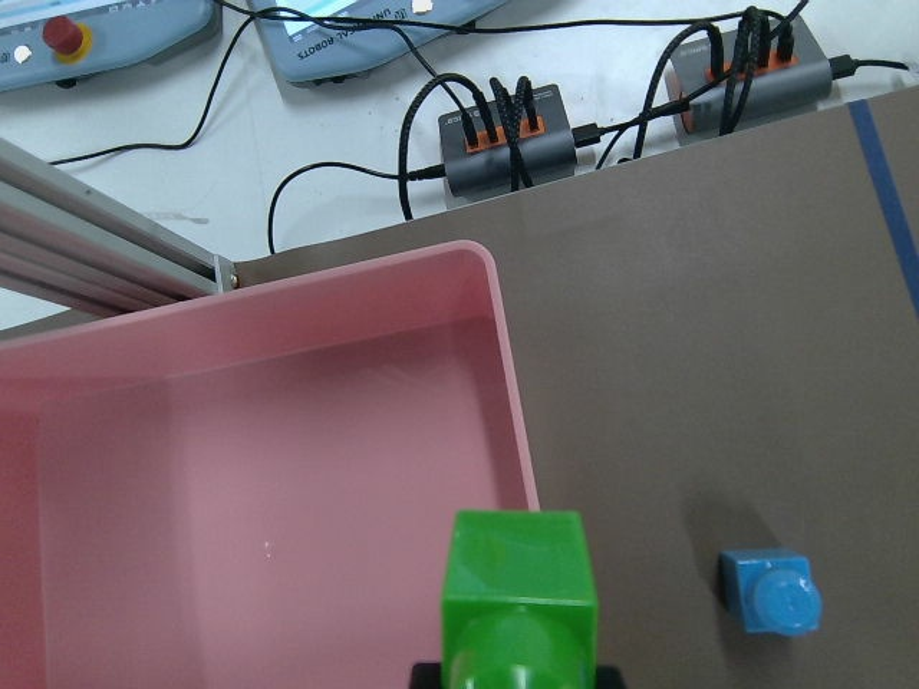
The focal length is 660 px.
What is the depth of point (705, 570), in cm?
33.8
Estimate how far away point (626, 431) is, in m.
0.36
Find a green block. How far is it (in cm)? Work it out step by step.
Position in the image: (516, 597)
Edges: (441, 600), (596, 600)
Size in pixels = 596 - 441 = 155 px
Real size: about 3.0 cm
Depth = focal length * real size / size in pixels = 660 * 3.0 / 155 = 12.8 cm
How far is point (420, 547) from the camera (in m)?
0.36
